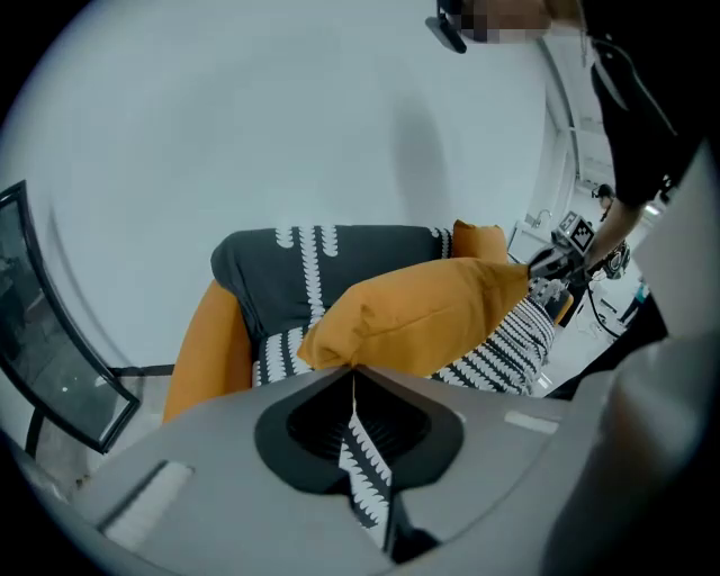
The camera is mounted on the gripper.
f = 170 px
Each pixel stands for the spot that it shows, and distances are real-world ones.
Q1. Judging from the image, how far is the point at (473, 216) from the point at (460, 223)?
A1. 25.0cm

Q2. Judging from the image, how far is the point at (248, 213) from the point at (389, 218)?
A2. 45.6cm

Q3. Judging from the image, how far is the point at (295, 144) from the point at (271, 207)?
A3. 18.4cm

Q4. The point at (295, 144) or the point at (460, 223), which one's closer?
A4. The point at (295, 144)

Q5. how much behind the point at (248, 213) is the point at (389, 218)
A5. 19.2cm

